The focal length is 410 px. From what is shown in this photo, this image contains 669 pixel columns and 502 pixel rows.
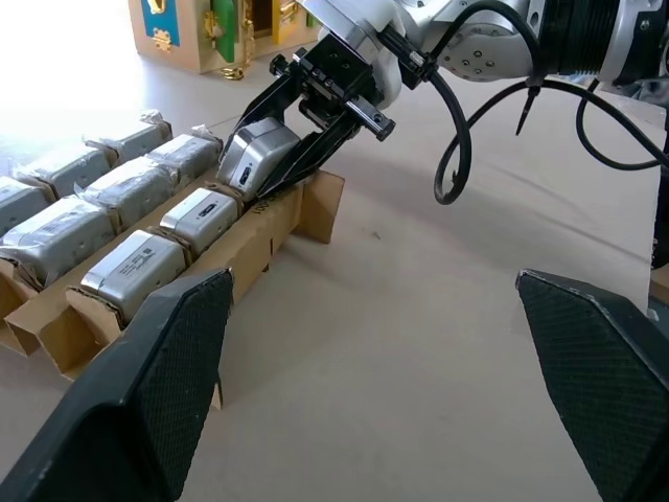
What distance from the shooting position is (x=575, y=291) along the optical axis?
0.077m

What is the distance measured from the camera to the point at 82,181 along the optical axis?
23.0 cm

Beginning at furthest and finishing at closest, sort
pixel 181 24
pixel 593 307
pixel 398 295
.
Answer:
1. pixel 181 24
2. pixel 398 295
3. pixel 593 307

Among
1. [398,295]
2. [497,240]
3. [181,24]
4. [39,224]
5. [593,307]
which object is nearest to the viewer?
[593,307]

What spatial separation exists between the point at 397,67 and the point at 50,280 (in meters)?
0.224

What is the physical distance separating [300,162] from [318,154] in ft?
0.037

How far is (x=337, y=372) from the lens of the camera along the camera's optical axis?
0.670 ft

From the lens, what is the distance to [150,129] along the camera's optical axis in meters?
0.272

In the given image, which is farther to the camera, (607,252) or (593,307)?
(607,252)

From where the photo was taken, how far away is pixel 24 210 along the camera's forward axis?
0.202 meters

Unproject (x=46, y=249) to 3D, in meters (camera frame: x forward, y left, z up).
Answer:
(0.180, 0.127, 0.002)

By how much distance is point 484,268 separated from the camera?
0.281 meters

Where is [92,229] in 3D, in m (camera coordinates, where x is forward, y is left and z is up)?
(0.199, 0.118, 0.012)

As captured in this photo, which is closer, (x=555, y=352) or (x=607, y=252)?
(x=555, y=352)

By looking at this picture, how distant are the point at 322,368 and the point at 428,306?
79 millimetres

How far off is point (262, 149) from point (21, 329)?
143mm

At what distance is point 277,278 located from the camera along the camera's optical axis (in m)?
0.250

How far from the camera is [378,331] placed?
228 millimetres

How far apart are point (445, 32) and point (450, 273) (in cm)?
15.4

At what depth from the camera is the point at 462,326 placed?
0.237m

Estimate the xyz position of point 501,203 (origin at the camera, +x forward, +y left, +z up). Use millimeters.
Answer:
(349, -140, 43)

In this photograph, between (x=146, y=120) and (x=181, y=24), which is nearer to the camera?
(x=146, y=120)

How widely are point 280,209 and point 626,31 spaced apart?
22.8 cm
